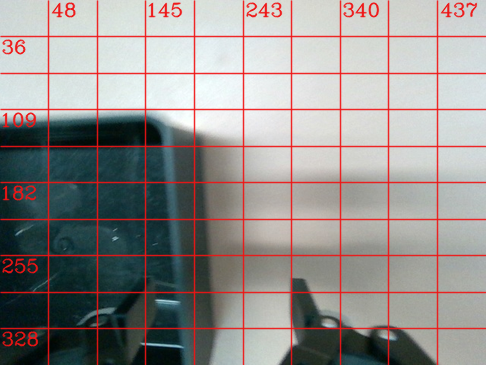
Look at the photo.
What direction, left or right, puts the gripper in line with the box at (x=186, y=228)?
Left.
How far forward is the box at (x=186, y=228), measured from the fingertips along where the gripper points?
3.2 cm.
